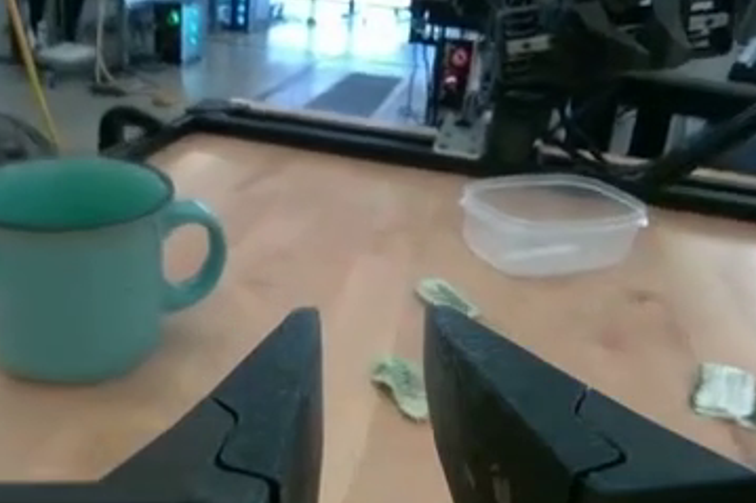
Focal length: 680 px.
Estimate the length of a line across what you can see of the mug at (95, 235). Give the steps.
True span ~ 13.0 cm
Edges: (81, 159), (121, 372)
Span in pixels = sqrt((121 - 81)**2 + (372 - 159)**2) = 217 px
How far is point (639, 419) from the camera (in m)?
0.068
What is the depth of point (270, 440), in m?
0.064
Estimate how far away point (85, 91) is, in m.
3.897
